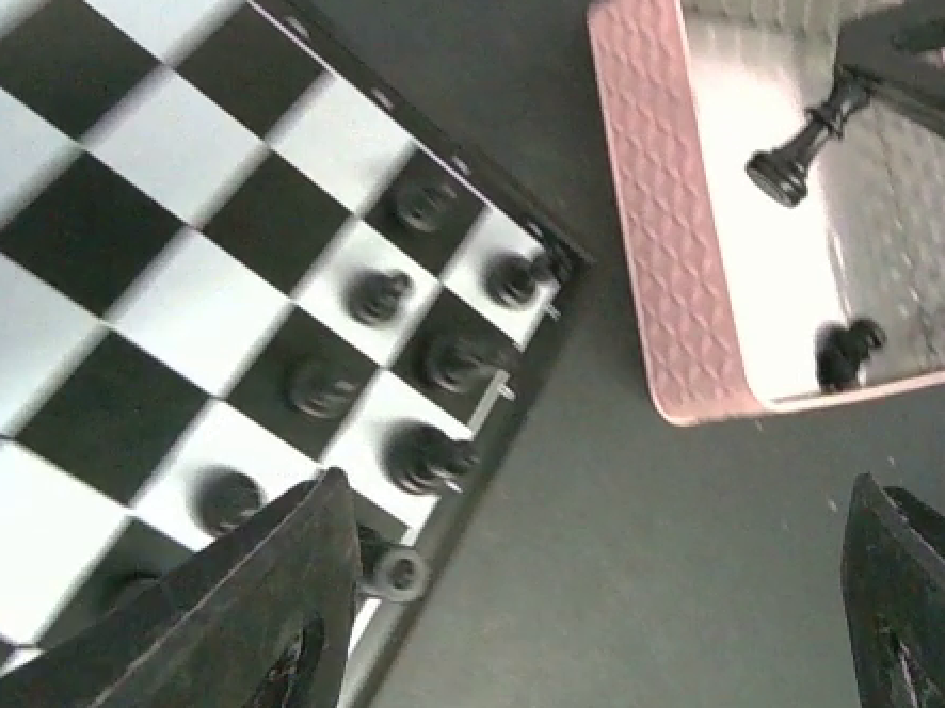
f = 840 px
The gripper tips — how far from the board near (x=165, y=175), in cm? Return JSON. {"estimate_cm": 17.1}
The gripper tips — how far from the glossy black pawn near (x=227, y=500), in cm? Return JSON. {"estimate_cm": 14.1}
